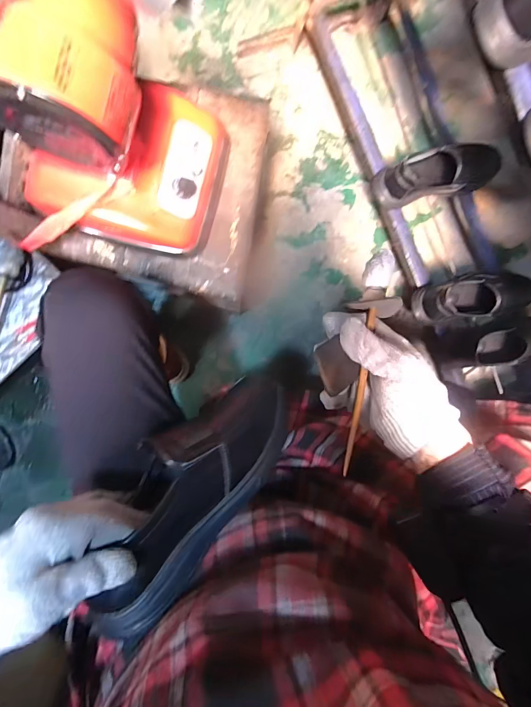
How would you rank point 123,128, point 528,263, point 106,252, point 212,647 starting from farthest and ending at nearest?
point 528,263, point 106,252, point 123,128, point 212,647

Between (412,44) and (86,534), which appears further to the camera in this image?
(412,44)

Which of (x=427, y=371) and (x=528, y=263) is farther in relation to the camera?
(x=528, y=263)

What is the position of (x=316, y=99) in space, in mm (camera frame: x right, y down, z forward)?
(124, -615, 859)

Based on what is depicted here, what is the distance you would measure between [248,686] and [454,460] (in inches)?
8.24

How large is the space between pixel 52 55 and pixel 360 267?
0.740 m

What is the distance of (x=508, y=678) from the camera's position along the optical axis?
10.69 inches

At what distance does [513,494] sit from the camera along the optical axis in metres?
0.271

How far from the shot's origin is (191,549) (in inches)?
12.14

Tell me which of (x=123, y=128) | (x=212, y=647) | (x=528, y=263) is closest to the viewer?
(x=212, y=647)

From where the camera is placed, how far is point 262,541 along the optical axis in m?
0.312

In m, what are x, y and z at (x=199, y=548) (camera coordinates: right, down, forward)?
(-0.058, 0.171, 0.312)

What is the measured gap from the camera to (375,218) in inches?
34.27

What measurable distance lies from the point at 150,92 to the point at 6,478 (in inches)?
30.84

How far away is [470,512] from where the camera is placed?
27.2 cm

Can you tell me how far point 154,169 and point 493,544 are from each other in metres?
0.499

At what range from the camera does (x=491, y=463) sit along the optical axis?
278 mm

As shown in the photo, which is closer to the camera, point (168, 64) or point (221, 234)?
point (221, 234)

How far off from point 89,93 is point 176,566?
0.399 metres

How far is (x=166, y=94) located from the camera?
429 mm

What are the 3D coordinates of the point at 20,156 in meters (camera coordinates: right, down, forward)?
(-0.290, -0.234, 0.421)

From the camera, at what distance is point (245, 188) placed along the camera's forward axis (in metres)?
0.512

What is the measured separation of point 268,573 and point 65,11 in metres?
0.460
